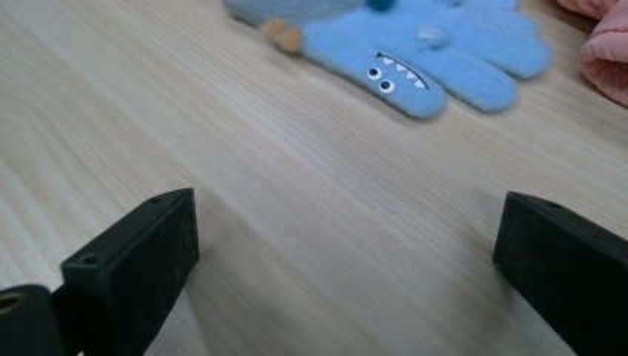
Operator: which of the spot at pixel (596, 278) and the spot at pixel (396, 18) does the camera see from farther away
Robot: The spot at pixel (396, 18).
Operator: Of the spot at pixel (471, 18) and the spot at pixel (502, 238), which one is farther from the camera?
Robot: The spot at pixel (471, 18).
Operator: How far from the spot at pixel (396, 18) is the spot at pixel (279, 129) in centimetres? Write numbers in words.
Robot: Seven centimetres.
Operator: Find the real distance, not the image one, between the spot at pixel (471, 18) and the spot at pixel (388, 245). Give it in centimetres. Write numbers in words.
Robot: Eleven centimetres.
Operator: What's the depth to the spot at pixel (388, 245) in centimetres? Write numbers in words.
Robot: Ten centimetres.
